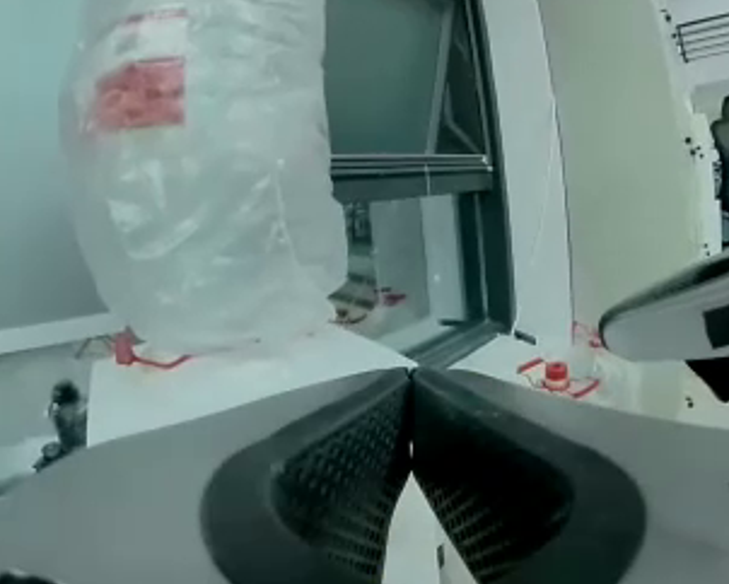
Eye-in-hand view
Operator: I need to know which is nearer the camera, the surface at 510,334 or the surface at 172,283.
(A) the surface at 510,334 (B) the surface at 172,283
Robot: (B)
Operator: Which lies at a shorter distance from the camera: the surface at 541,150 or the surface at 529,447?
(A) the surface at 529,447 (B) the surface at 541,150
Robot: (A)
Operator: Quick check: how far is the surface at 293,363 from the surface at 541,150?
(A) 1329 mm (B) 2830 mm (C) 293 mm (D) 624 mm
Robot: (A)
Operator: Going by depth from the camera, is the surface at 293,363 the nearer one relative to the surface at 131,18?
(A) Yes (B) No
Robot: (B)
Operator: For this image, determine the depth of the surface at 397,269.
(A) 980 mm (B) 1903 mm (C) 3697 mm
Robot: (B)
